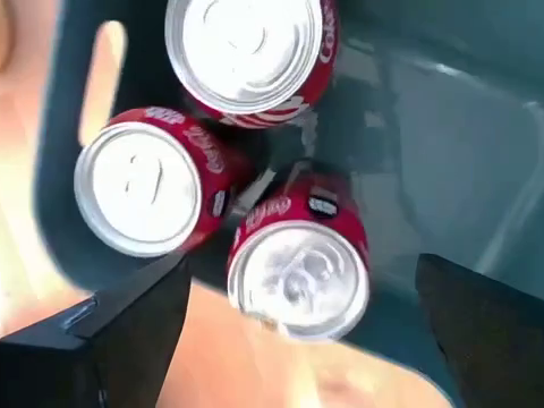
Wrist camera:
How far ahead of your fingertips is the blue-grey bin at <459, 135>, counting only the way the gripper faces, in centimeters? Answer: 13.7 centimeters
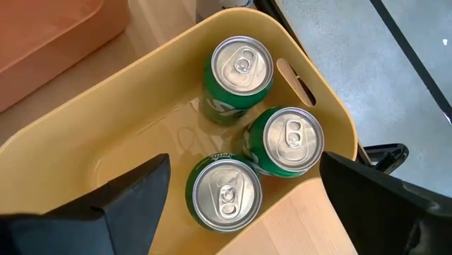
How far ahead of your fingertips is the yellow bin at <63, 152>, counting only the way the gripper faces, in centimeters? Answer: 10.3 centimeters
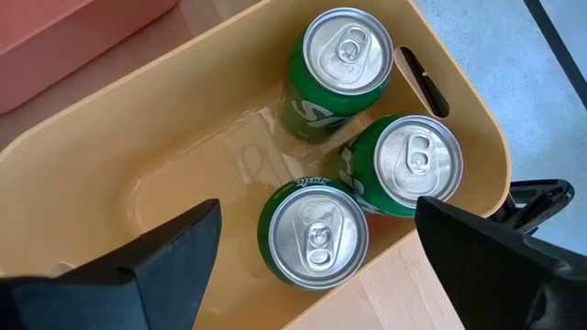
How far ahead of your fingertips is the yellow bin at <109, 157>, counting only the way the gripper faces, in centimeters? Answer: 10.9 centimeters
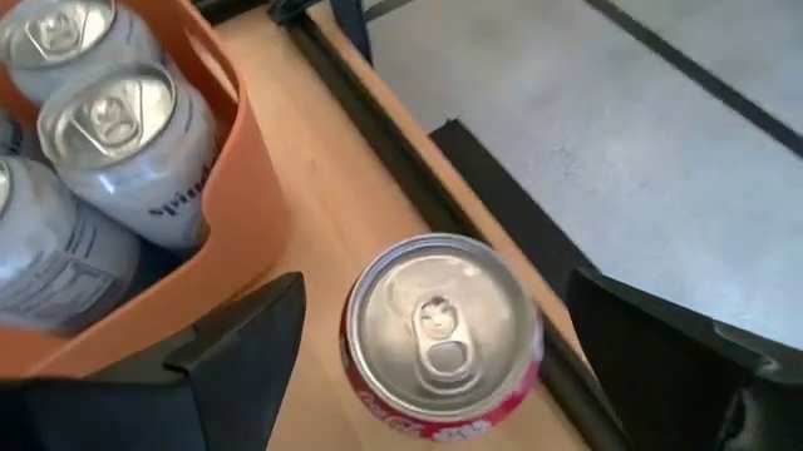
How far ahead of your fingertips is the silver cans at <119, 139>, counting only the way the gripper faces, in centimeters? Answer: 6.4 centimeters
